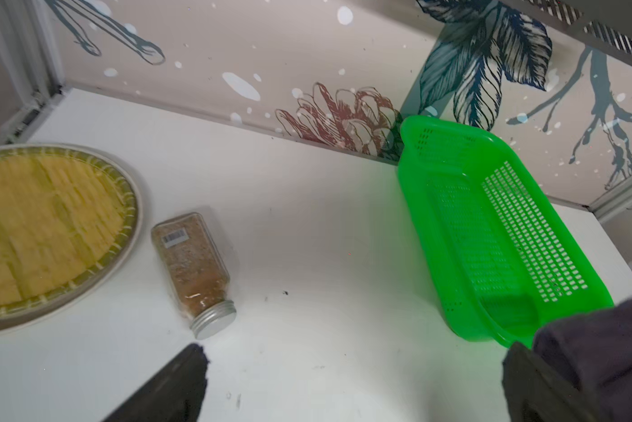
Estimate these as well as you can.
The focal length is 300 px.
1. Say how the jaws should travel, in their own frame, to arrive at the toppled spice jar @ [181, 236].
17.5 cm to the left, then 9.8 cm down, then 19.2 cm forward
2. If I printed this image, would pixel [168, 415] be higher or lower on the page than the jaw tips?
lower
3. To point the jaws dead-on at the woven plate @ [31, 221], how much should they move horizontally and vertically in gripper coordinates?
32.3 cm to the left, then 8.2 cm down
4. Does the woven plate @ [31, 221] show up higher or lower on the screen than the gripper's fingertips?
higher
